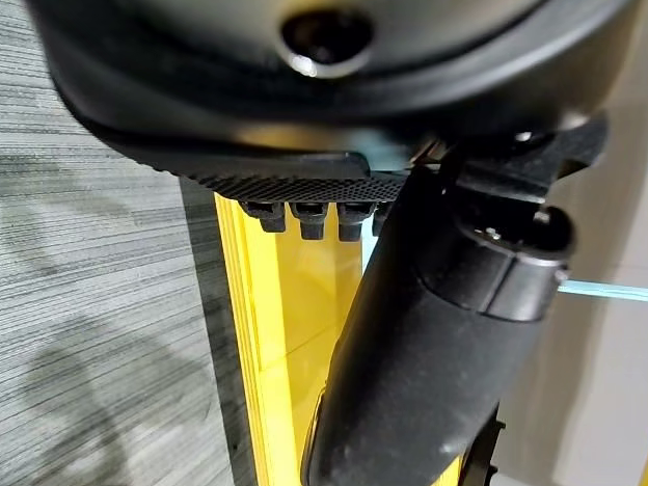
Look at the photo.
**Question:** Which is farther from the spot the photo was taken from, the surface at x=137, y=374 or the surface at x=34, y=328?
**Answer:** surface at x=137, y=374

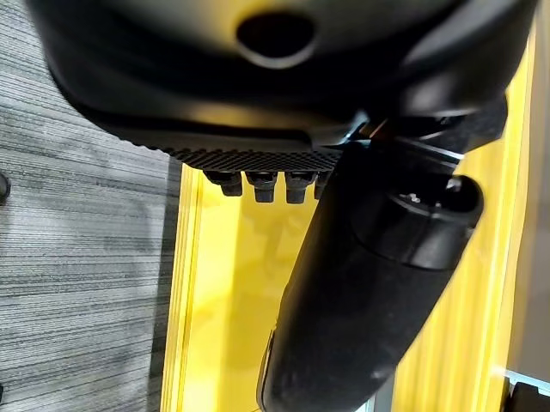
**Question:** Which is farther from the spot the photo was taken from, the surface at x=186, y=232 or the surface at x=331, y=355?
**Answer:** surface at x=186, y=232

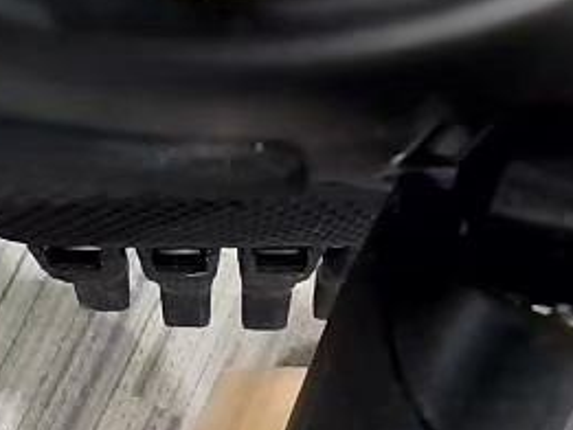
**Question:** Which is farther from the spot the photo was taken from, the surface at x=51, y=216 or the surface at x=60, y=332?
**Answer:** surface at x=60, y=332

